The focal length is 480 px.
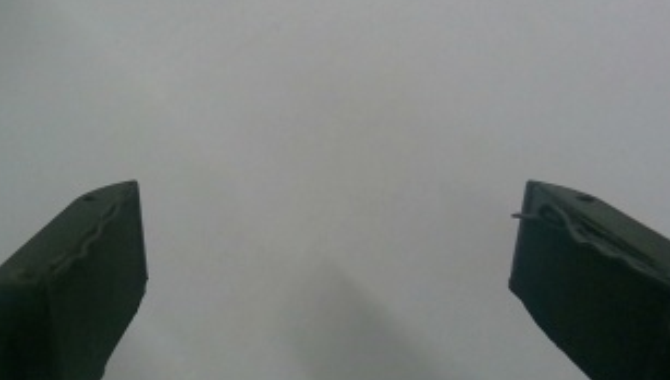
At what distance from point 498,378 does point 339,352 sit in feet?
0.14

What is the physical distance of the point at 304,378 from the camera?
133 mm

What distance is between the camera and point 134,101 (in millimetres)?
180

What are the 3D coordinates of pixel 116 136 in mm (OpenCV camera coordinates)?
(-82, -20, 171)

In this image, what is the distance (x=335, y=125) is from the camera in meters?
0.18

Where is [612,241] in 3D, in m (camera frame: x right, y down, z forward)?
(0.041, 0.008, 0.076)

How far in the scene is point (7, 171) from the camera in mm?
160

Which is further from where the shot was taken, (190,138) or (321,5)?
(321,5)

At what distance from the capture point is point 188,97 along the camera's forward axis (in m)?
0.18

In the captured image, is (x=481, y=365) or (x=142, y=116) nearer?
(x=481, y=365)

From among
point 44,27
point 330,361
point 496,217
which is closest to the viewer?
point 330,361

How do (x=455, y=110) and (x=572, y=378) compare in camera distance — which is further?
(x=455, y=110)

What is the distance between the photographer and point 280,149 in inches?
6.80

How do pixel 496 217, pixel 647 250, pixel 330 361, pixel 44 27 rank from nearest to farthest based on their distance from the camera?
pixel 647 250, pixel 330 361, pixel 496 217, pixel 44 27

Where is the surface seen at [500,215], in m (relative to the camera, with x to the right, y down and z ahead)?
(0.055, 0.008, 0.166)

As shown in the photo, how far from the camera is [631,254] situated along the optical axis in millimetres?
73

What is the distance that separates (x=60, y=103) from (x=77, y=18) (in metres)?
0.05

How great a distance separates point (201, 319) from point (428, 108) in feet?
0.38

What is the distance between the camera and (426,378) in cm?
13.5

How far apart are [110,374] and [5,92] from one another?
4.95 inches

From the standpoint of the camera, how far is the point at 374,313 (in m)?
0.14

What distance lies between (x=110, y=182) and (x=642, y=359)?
0.503 feet
